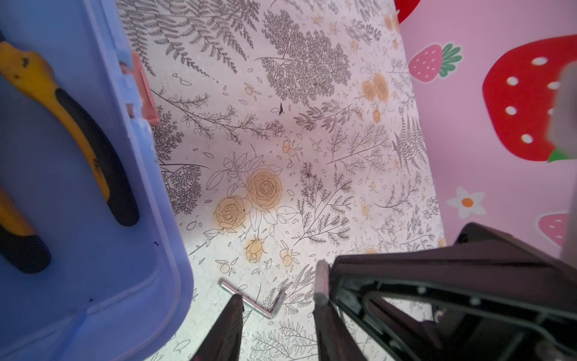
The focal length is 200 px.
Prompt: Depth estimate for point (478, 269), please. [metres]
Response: Its depth is about 0.08 metres.

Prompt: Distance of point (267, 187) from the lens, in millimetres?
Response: Around 203 millimetres.

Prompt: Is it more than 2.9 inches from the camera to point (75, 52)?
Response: Yes

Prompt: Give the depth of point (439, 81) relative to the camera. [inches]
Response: About 16 inches from the camera.

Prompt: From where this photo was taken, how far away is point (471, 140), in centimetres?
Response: Estimated at 39 centimetres.

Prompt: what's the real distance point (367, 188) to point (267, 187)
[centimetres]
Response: I'd say 16 centimetres.

